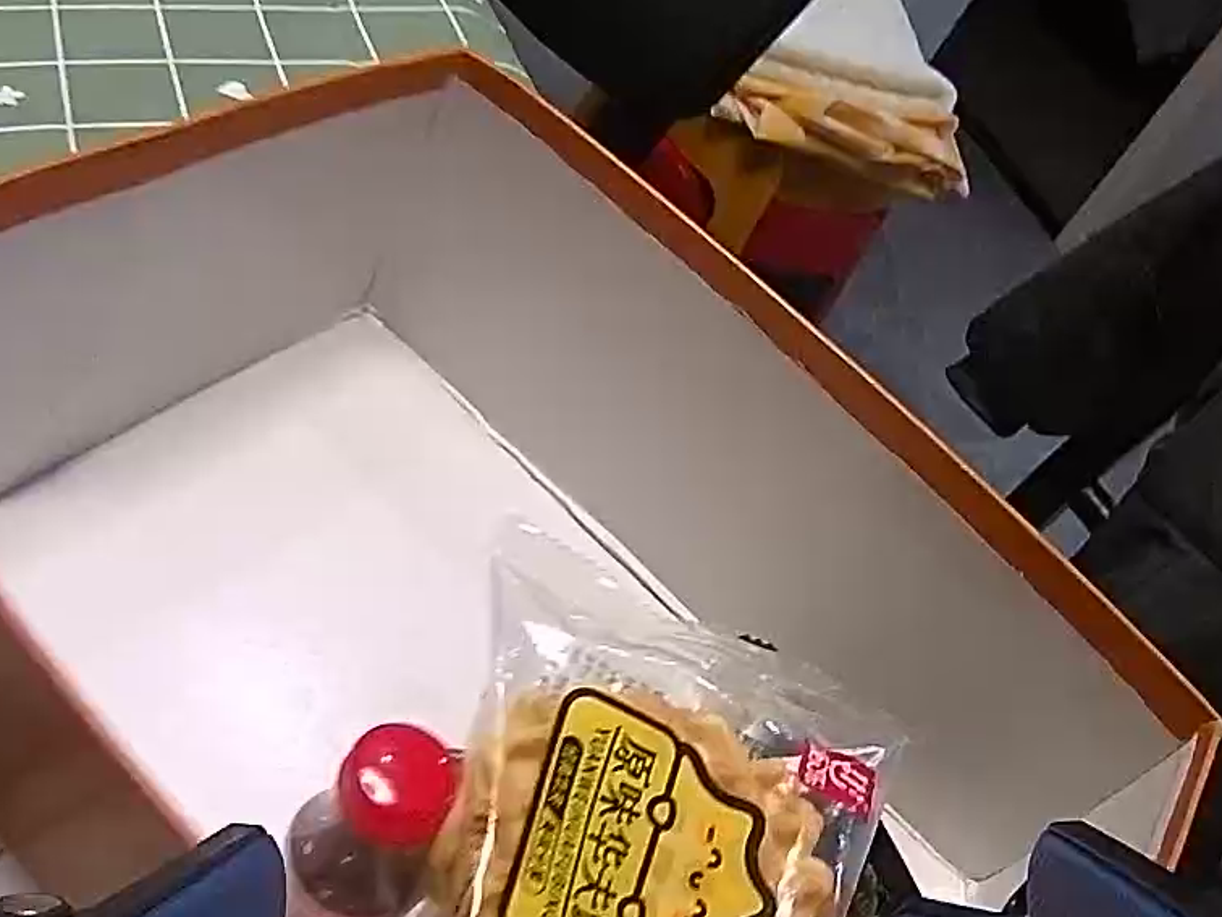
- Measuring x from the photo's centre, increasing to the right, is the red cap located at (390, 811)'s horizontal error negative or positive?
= negative
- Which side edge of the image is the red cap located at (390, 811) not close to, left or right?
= right
